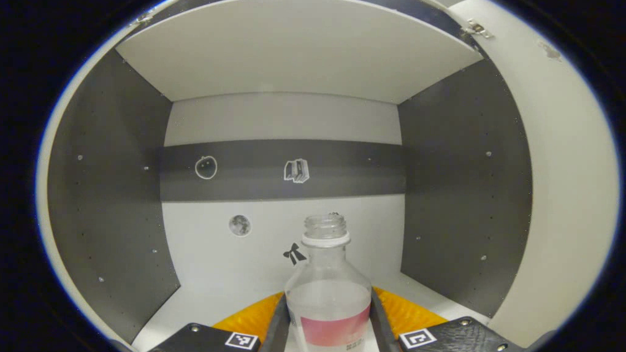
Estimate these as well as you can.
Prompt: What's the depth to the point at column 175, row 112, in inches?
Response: 12.6

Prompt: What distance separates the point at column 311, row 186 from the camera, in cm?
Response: 35.1

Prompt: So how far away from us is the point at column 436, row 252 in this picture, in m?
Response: 0.277

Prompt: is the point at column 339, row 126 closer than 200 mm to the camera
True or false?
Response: false

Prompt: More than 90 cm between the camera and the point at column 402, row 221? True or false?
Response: false

